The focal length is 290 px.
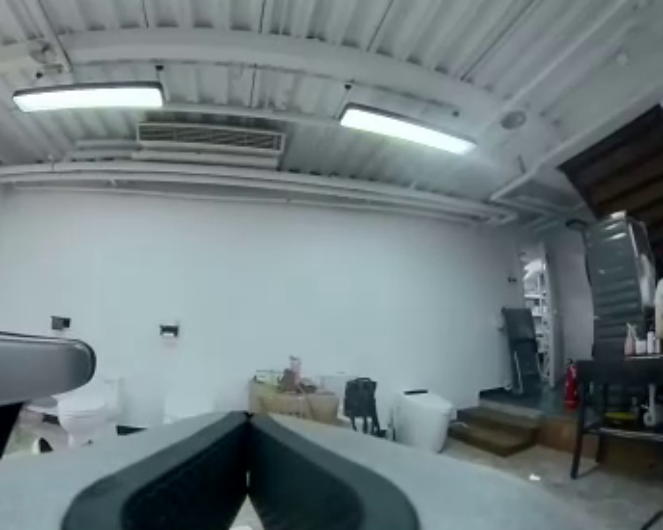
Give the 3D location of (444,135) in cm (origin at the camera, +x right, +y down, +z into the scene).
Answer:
(90.2, -98.1, 219.2)

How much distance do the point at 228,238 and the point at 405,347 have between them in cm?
221.7

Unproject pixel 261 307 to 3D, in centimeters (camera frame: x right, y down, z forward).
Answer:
(-67.0, 41.4, 273.8)

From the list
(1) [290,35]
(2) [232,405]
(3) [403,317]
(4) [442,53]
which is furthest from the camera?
(3) [403,317]

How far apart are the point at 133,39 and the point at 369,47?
1.52 metres

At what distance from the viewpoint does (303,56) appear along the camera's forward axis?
1.59 metres

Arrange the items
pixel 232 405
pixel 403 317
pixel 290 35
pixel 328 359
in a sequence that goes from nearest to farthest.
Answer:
pixel 290 35
pixel 232 405
pixel 328 359
pixel 403 317

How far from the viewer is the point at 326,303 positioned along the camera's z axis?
2.97 metres

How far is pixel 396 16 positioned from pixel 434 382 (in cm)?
335.5

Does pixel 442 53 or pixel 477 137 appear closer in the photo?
pixel 442 53

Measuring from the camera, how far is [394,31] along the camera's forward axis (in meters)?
1.65

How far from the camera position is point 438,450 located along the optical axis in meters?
2.49

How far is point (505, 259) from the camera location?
4096 mm

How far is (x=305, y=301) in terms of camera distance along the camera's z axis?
2.90 m

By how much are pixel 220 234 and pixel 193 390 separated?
5.141ft

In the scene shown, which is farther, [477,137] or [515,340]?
[515,340]

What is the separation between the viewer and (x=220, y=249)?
273.3 centimetres

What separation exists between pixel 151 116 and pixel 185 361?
228.5 centimetres

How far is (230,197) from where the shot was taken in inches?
111.03

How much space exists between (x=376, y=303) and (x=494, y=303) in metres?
1.81

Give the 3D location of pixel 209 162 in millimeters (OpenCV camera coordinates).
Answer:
(-1091, -963, 2433)

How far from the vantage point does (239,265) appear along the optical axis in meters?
2.76

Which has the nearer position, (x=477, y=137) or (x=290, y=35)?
(x=290, y=35)
